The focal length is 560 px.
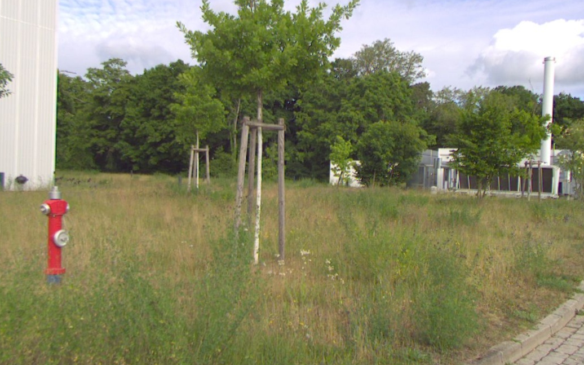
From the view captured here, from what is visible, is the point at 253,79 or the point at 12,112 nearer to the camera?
the point at 253,79

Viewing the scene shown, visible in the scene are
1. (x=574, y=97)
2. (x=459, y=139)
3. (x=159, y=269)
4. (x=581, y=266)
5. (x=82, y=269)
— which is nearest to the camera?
(x=82, y=269)

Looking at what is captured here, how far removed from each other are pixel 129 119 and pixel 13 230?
234ft

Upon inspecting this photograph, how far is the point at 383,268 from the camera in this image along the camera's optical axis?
701cm

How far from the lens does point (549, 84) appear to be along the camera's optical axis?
40.8 meters

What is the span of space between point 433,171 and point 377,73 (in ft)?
70.4

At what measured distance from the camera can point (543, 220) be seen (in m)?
17.2

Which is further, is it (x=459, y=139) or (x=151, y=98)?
(x=151, y=98)

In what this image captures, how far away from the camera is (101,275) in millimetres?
6998

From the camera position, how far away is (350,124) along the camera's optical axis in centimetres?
5952

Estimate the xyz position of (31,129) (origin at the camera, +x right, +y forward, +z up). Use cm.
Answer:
(-1153, 2441, 225)

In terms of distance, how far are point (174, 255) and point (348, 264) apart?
91.4 inches

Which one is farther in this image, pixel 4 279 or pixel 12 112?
pixel 12 112

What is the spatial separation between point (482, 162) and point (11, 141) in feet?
63.9

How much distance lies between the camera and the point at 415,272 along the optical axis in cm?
762

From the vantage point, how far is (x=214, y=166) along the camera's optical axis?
235 ft

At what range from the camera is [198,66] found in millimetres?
8253

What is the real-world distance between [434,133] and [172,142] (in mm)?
32847

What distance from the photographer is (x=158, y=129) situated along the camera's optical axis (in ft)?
245

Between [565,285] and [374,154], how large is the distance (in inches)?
1330

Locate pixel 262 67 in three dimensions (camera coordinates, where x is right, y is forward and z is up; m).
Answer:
(-0.38, 7.31, 1.45)

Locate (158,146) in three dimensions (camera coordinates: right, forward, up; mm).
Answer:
(-17958, 74420, 4544)

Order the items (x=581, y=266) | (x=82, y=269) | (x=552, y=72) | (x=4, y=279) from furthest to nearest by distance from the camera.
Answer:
(x=552, y=72)
(x=581, y=266)
(x=82, y=269)
(x=4, y=279)
